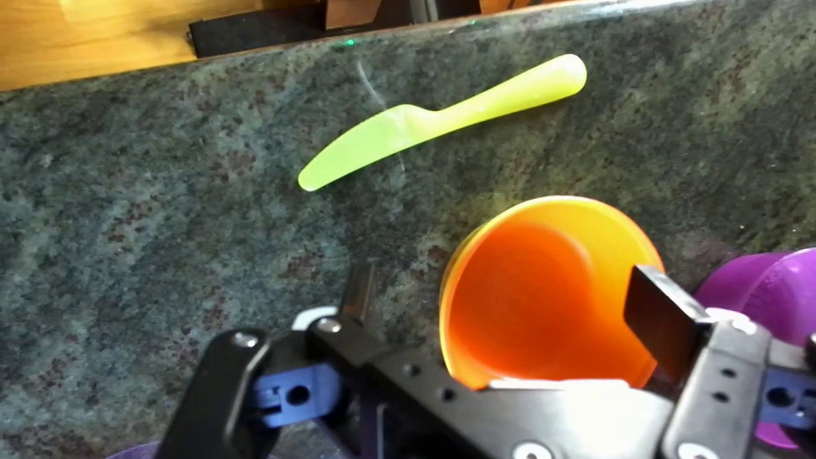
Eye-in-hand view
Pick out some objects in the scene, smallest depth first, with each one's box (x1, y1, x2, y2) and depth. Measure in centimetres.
yellow-green plastic knife: [298, 54, 586, 191], 25.1 cm
orange cup: [440, 196, 664, 390], 26.4 cm
purple cup: [695, 248, 816, 449], 31.4 cm

